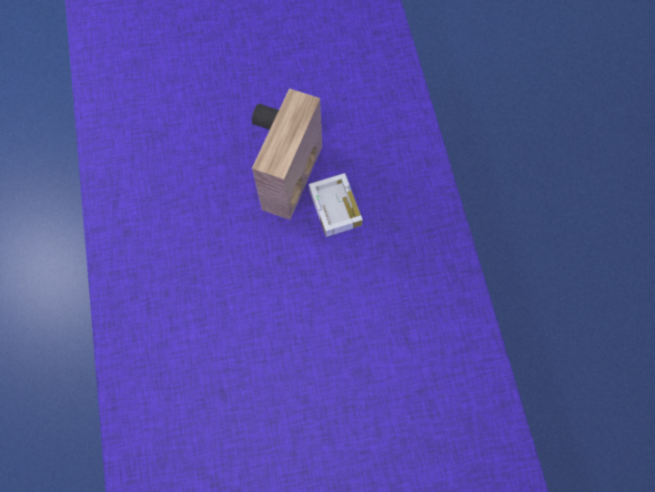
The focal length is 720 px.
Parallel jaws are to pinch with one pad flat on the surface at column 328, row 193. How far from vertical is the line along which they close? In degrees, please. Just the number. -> 0
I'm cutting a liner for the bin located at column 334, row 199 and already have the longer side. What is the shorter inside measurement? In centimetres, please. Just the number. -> 4
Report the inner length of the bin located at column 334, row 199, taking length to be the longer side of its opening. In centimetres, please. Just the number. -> 6
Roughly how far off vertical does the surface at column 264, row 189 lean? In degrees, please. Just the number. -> 0
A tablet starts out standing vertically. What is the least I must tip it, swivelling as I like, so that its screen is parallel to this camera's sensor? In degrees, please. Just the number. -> 68
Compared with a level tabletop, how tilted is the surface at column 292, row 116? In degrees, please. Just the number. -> 0
